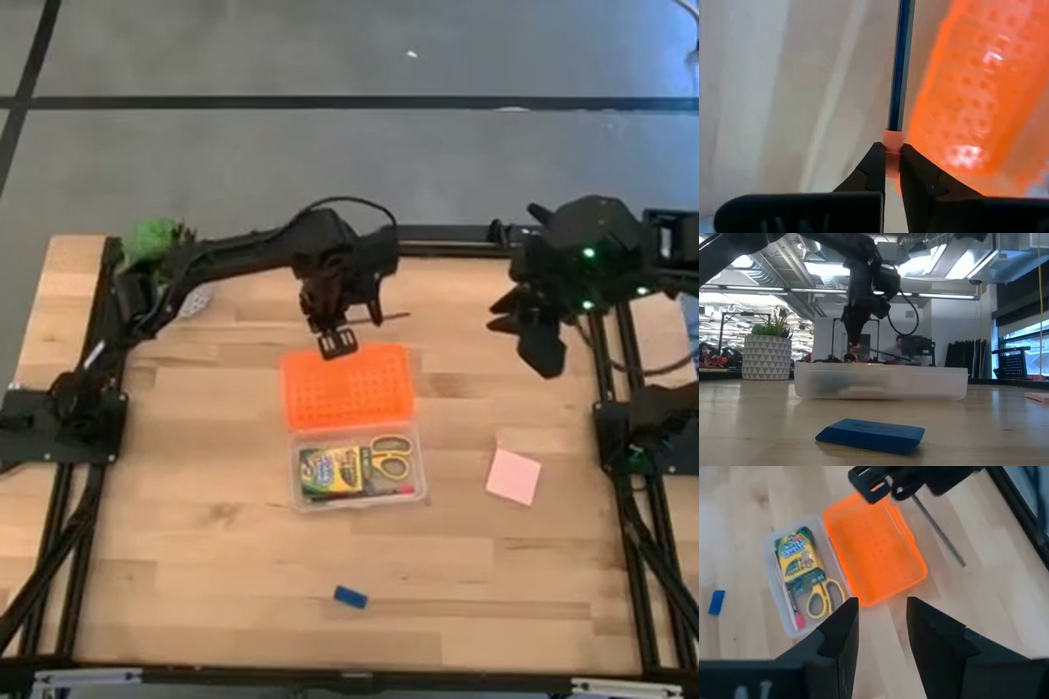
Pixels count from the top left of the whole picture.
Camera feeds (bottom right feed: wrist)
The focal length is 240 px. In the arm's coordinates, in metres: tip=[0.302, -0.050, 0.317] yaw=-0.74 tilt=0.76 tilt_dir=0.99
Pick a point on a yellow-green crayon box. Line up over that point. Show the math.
Yellow-green crayon box: pixel (794, 554)
Where the gripper would land: (894, 647)
Error right in the image ≈ -0.177 m
Error up in the image ≈ 0.165 m
Image right, in the arm's axes = (cos(yaw), sin(yaw)) = (cos(-0.74), sin(-0.74)) = (0.738, -0.674)
Image up, in the arm's axes = (-sin(yaw), cos(yaw)) = (0.674, 0.738)
Move = error right · image right + error up · image up = -0.177 · (0.738, -0.674) + 0.165 · (0.674, 0.738) = (-0.019, 0.241) m
New position = tip + move = (0.302, -0.050) + (-0.019, 0.241) = (0.283, 0.191) m
Length of the move = √((-0.019)² + 0.241²) = 0.242 m
Lined up already (within 0.02 m)? 0.242 ≥ 0.02, so no
